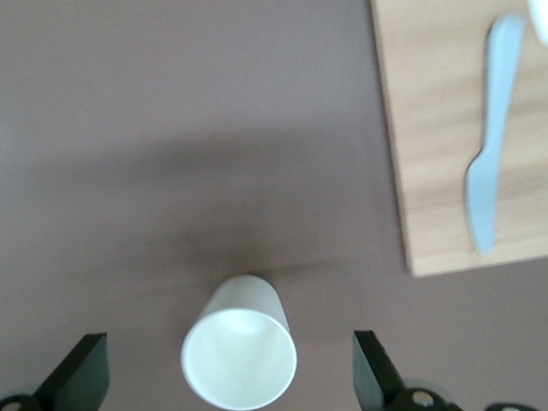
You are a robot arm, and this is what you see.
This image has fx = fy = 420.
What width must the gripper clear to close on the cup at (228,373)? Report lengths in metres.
0.073 metres

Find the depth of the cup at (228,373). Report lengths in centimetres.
30.3 centimetres

